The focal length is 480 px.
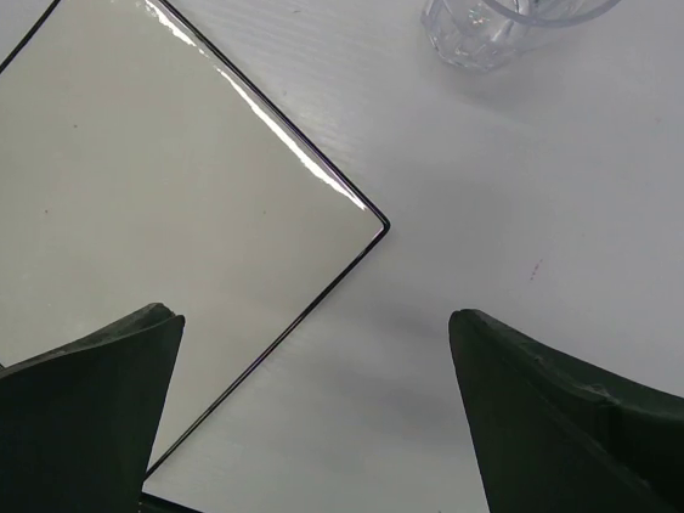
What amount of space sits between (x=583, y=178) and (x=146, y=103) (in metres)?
0.261

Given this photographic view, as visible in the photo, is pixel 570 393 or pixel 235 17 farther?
pixel 235 17

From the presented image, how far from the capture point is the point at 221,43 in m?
0.271

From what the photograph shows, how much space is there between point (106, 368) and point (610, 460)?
93mm

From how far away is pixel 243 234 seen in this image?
27.8 cm

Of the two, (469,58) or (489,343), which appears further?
(469,58)

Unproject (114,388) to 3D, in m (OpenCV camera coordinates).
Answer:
(-0.050, 0.029, 0.102)

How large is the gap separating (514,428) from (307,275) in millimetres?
188

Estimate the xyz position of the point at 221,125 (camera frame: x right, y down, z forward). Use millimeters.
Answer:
(-70, -76, 274)

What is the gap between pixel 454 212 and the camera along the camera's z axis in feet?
0.935

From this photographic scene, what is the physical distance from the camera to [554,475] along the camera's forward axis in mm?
88

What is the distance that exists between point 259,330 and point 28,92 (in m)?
0.192

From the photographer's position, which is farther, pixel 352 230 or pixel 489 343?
pixel 352 230

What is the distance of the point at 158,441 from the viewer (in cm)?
28.3

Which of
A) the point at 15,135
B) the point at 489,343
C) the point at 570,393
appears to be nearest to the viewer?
the point at 570,393

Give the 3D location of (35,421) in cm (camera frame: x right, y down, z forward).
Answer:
(-4.8, 2.6, 7.3)

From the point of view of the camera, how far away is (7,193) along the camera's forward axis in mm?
268

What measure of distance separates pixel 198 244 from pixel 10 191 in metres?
0.114

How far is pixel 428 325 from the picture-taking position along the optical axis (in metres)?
0.289

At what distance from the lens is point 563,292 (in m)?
0.292

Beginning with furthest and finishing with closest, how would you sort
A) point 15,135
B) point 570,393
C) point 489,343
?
1. point 15,135
2. point 489,343
3. point 570,393

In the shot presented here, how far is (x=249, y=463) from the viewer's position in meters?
0.288

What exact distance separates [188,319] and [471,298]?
169mm
